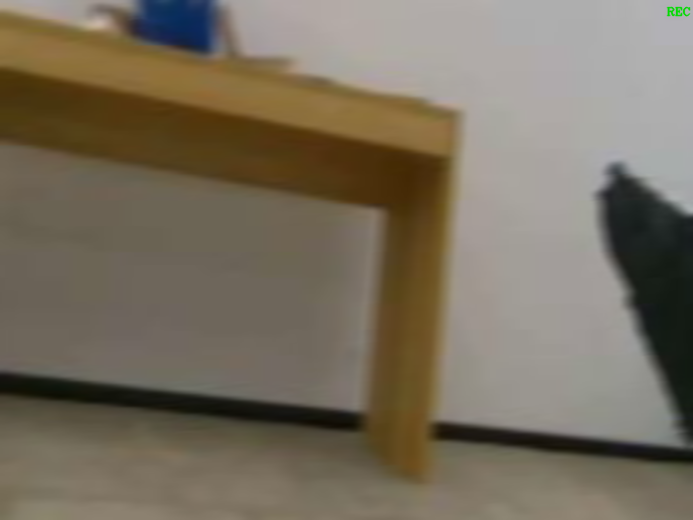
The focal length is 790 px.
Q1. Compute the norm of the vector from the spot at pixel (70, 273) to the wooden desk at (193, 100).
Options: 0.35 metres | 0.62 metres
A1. 0.62 metres

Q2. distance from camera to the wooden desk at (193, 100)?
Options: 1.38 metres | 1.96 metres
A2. 1.96 metres

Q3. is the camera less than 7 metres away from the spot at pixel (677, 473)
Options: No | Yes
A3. Yes

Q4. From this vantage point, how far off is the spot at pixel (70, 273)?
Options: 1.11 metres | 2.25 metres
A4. 2.25 metres

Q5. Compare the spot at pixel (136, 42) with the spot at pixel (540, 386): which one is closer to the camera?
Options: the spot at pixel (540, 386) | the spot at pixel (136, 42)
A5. the spot at pixel (136, 42)

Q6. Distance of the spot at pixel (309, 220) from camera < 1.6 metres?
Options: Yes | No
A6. No

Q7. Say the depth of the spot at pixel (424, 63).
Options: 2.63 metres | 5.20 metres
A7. 2.63 metres

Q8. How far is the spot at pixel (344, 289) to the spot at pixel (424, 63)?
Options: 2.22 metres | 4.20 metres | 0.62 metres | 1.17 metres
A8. 0.62 metres

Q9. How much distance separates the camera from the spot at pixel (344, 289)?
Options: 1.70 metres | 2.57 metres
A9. 2.57 metres

